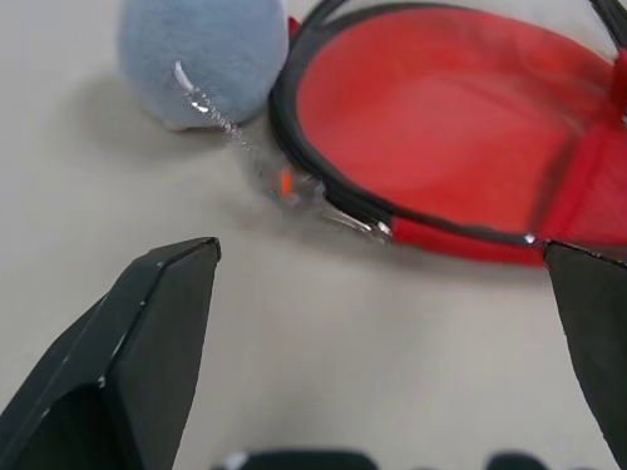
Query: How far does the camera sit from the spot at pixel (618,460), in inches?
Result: 3.0
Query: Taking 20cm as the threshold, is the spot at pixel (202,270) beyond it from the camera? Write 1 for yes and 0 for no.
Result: 0
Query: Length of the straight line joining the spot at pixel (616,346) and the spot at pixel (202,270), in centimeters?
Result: 7.3
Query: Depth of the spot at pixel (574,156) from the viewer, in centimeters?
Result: 19.4
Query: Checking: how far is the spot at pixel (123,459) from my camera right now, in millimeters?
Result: 66
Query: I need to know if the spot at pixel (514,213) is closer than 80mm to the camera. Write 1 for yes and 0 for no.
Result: 0
